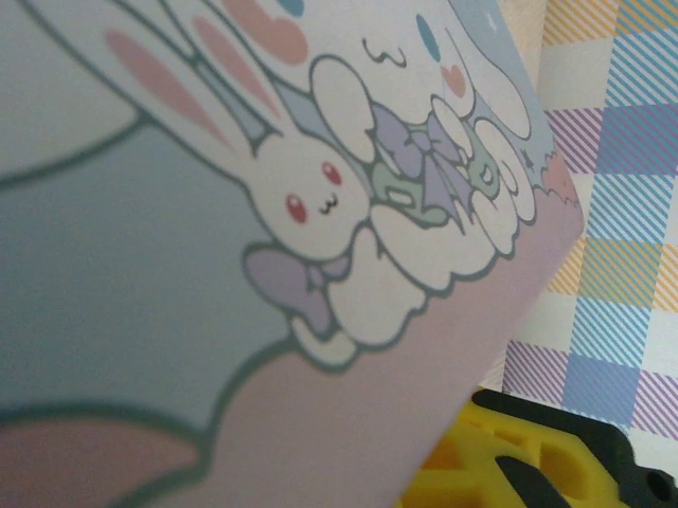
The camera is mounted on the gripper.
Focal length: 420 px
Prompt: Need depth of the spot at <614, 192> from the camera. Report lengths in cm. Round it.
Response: 56 cm.

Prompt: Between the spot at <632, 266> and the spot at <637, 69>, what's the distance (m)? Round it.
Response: 0.26 m.

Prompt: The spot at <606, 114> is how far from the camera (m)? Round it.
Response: 0.56 m.

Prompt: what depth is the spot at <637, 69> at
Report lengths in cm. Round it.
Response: 53 cm.

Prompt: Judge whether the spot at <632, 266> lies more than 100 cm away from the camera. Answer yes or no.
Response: No.

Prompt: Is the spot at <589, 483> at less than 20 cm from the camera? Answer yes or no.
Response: Yes.

